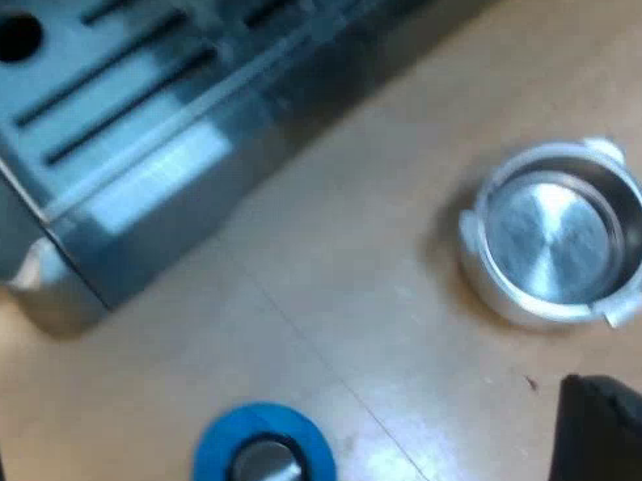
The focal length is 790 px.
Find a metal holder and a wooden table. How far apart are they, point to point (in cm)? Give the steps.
Metal holder: pixel (558, 249), depth ≈ 28.4 cm
Wooden table: pixel (380, 328), depth ≈ 29.9 cm
Offset in the image plane ≈ 6.7 cm
Depth offset = 29.9 - 28.4 = 1.5 cm
Total distance = sqrt(offset in the image plane^2 + depth offset^2) = sqrt(6.7^2 + 1.5^2) = 6.9 cm
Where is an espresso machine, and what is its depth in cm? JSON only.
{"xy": [131, 104], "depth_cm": 25.5}
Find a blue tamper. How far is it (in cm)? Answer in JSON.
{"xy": [265, 479], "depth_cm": 28.2}
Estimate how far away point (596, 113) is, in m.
0.323
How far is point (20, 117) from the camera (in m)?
0.252
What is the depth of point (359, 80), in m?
0.282
